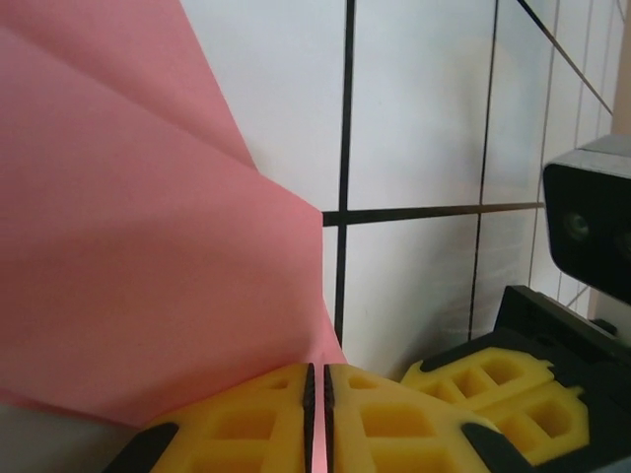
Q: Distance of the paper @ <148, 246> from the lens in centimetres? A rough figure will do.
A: Approximately 6 cm
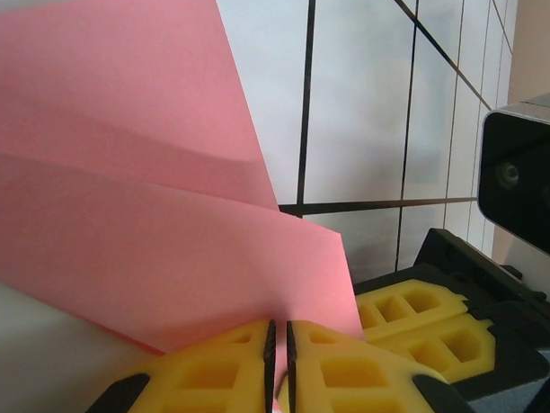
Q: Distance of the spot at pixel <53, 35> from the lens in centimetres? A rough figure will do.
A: Approximately 6 cm
